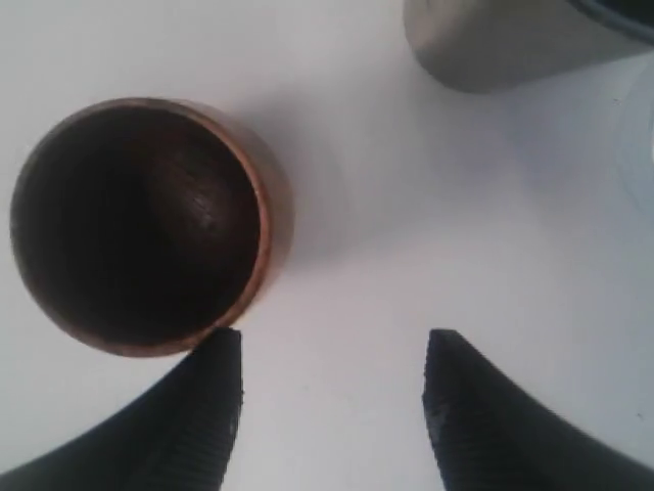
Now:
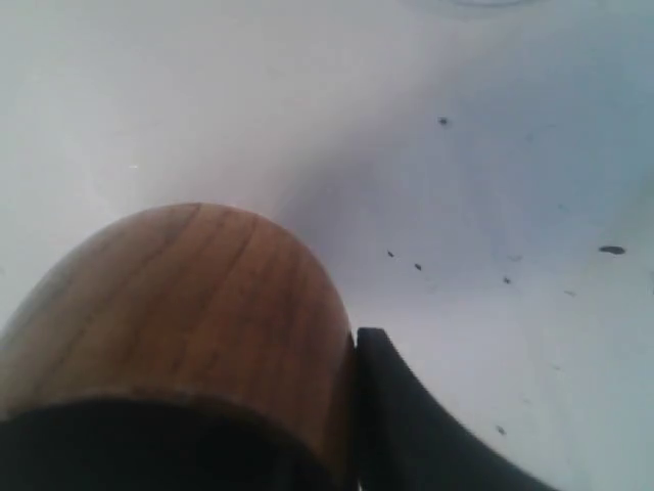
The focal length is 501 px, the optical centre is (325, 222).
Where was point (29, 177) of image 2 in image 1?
[386, 323]
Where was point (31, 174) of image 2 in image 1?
[388, 321]
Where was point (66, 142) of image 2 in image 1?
[417, 302]
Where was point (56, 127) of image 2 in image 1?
[413, 291]
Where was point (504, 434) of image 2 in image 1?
out of view
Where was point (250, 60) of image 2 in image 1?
[552, 258]
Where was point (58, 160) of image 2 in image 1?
[409, 313]
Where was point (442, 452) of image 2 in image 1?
on the gripper
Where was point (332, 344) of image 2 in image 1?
on the gripper
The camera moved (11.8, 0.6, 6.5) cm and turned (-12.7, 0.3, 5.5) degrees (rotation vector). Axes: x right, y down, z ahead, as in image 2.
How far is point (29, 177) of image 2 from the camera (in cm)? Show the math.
Same point in image 1: (386, 323)
Lens distortion: small
With the camera's turn undone = (386, 323) rotated by (12.7, -0.3, -5.5) degrees = (386, 205)
Shift in x = 386 - 29 = 357 px
Pixels from centre = 386 - 325 = 61 px
Depth = (focal length * move right - pixels from centre * move ahead) / shift = (501 * 11.8 - 61 * 6.5) / 357 = (5911.8 - 396.5) / 357 = 5515.3 / 357 = 15.4 cm
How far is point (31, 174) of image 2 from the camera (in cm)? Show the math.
Same point in image 1: (388, 321)
Lens distortion: small
With the camera's turn undone = (388, 321) rotated by (12.7, -0.3, -5.5) degrees = (388, 203)
Shift in x = 388 - 31 = 357 px
Pixels from centre = 388 - 325 = 63 px
Depth = (focal length * move right - pixels from centre * move ahead) / shift = (501 * 11.8 - 63 * 6.5) / 357 = (5911.8 - 409.5) / 357 = 5502.3 / 357 = 15.4 cm
